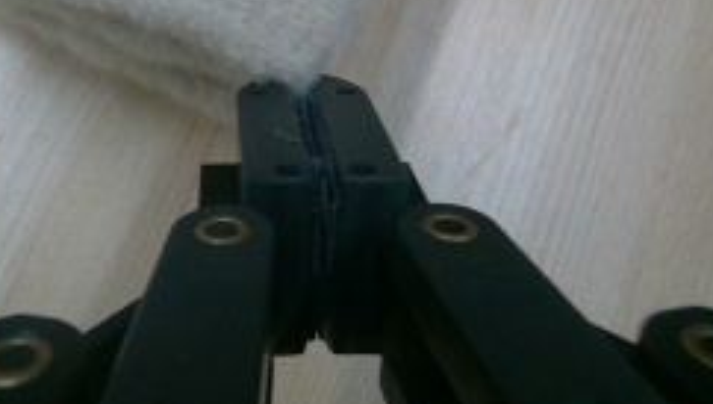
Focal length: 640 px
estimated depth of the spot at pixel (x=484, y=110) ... 14.2 cm
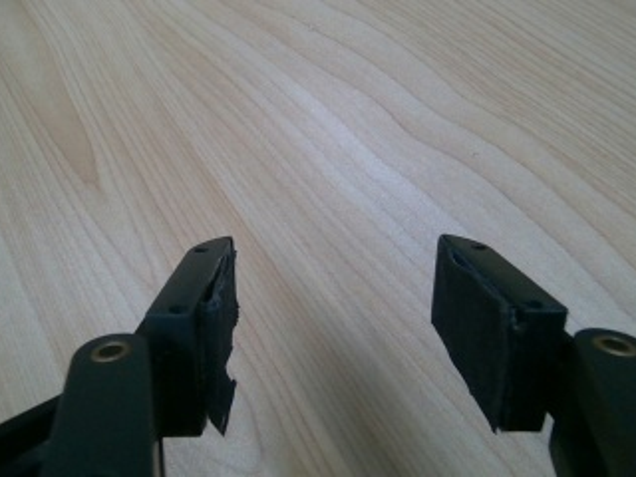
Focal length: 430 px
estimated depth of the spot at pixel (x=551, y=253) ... 14.2 cm
